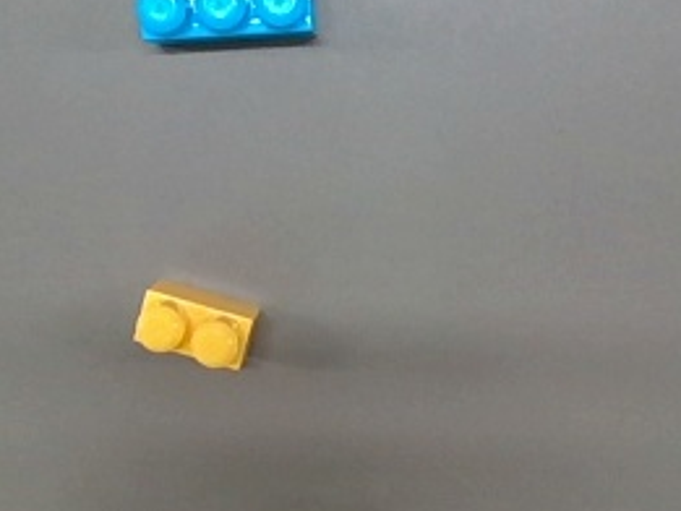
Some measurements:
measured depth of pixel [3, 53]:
59 cm.
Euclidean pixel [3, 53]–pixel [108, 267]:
14 cm.
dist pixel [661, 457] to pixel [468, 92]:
25 cm.
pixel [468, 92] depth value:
59 cm.
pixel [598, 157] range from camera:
59 cm.
